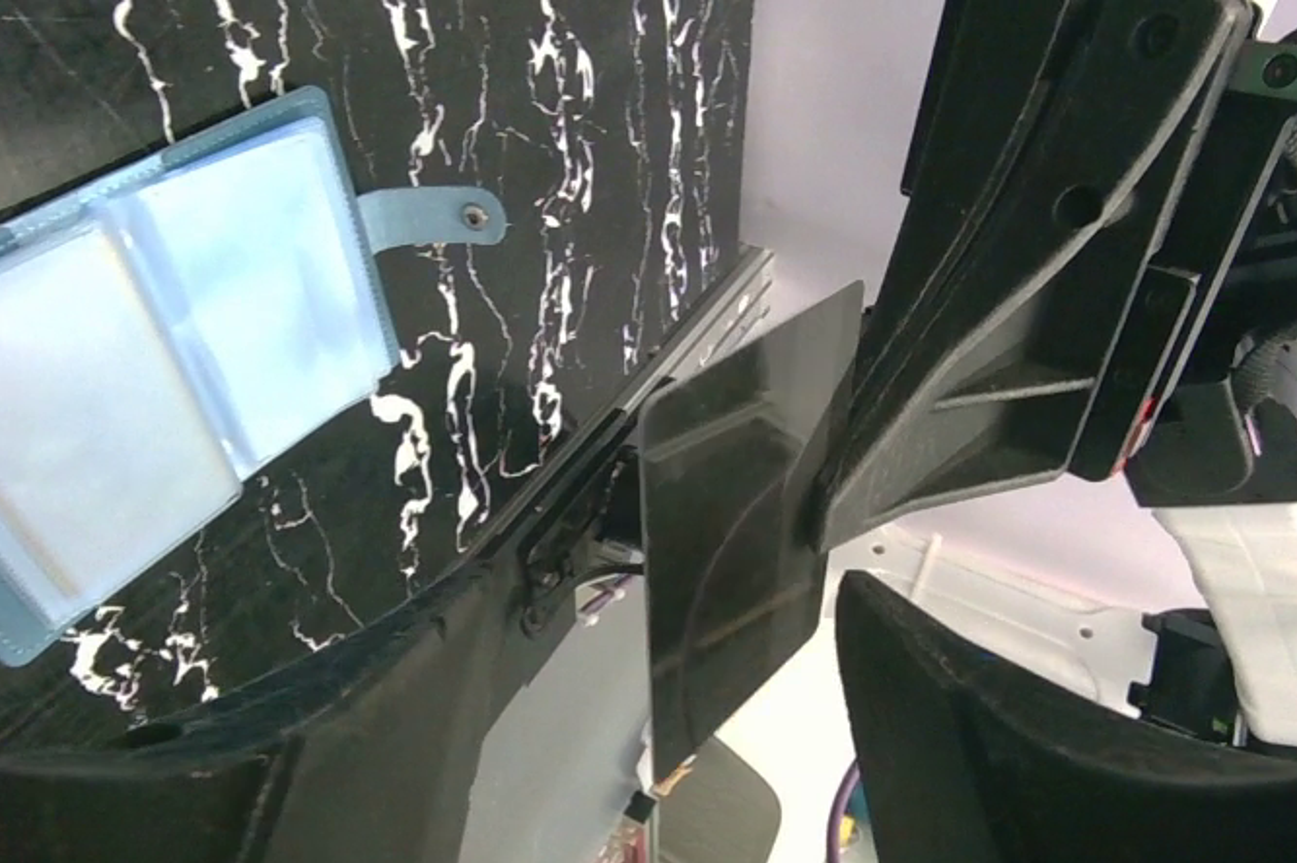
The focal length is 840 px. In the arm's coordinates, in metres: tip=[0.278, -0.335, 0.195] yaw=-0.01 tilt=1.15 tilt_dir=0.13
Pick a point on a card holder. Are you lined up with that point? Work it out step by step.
Card holder: pixel (117, 350)
Where the gripper would land, going straight down: (663, 574)
Offset right in the picture ~ 0.019 m, after correcting for the viewing angle (in raw pixels, the point is left of the landing spot)
Offset up in the picture ~ -0.011 m, after correcting for the viewing angle (in raw pixels, the point is above the landing spot)
Picture right, in the arm's axes = (cos(yaw), sin(yaw)) = (cos(-0.01), sin(-0.01)) = (1.000, -0.010)
Picture up, in the arm's axes = (-sin(yaw), cos(yaw)) = (0.010, 1.000)
Move = offset right * picture right + offset up * picture up = 0.019 * (1.000, -0.010) + (-0.011) * (0.010, 1.000) = (0.019, -0.011) m
Target = tip + move = (0.278, -0.335) + (0.019, -0.011) = (0.297, -0.346) m
Length of the move = sqrt(0.019**2 + (-0.011)**2) = 0.022 m
Lined up (within 0.02 m)? 0.022 >= 0.02, so no
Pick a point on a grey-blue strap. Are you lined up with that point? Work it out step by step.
Grey-blue strap: pixel (409, 214)
Where the gripper would land, going straight down: (663, 574)
Offset right in the picture ~ 0.143 m, after correcting for the viewing angle (in raw pixels, the point is left of the landing spot)
Offset up in the picture ~ -0.029 m, after correcting for the viewing angle (in raw pixels, the point is above the landing spot)
Picture right, in the arm's axes = (cos(yaw), sin(yaw)) = (cos(-0.01), sin(-0.01)) = (1.000, -0.010)
Picture up, in the arm's axes = (-sin(yaw), cos(yaw)) = (0.010, 1.000)
Move = offset right * picture right + offset up * picture up = 0.143 * (1.000, -0.010) + (-0.029) * (0.010, 1.000) = (0.143, -0.030) m
Target = tip + move = (0.278, -0.335) + (0.143, -0.030) = (0.421, -0.365) m
Length of the move = sqrt(0.143**2 + (-0.030)**2) = 0.146 m
Lined up (within 0.02 m)? 0.146 >= 0.02, so no
